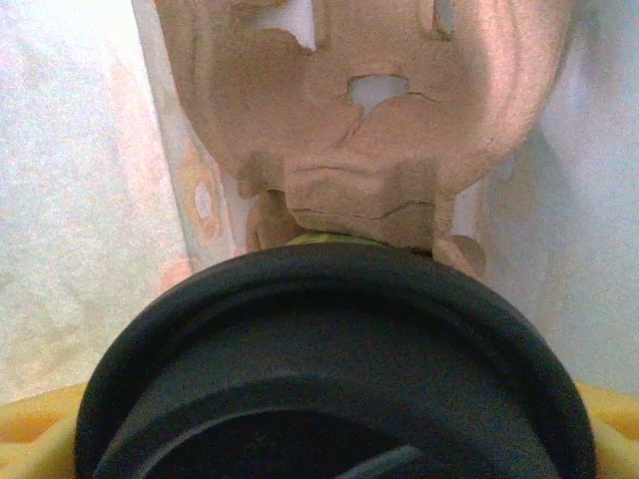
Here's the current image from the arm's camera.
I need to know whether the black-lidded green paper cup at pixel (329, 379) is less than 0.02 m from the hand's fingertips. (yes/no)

no

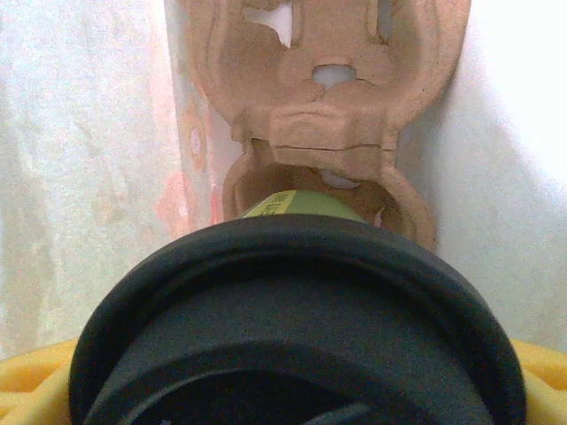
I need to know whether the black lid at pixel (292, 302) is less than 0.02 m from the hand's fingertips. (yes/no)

no

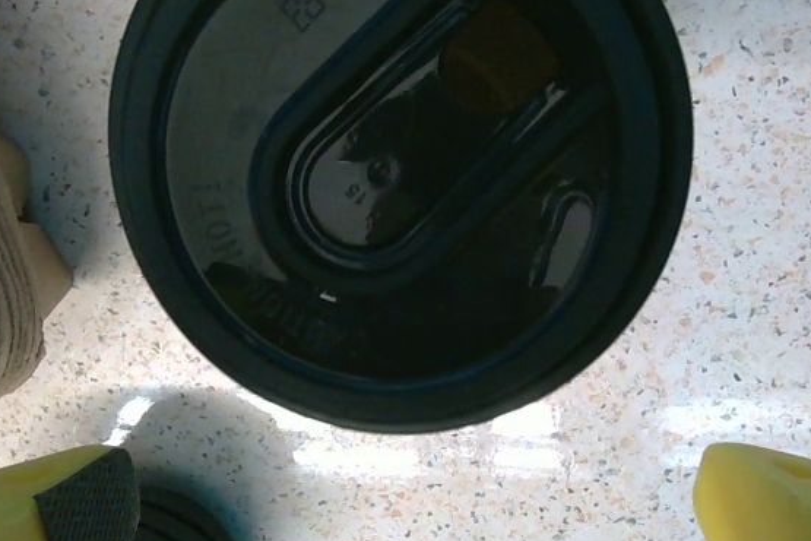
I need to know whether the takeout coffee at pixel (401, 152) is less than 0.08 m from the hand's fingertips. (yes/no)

yes

